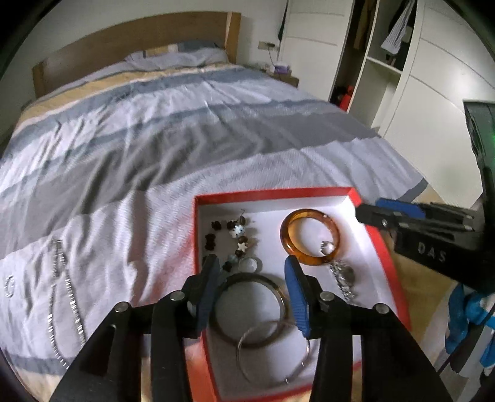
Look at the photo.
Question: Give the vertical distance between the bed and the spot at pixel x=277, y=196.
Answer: Approximately 2.1 centimetres

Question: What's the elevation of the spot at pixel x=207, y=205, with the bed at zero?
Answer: Approximately 1.7 centimetres

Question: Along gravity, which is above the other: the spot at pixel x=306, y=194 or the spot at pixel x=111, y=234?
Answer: The spot at pixel x=306, y=194

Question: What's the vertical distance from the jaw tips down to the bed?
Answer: Approximately 5.5 centimetres

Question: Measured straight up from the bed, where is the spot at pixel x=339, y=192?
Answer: Approximately 2.2 centimetres

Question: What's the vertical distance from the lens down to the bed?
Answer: Approximately 17.7 centimetres

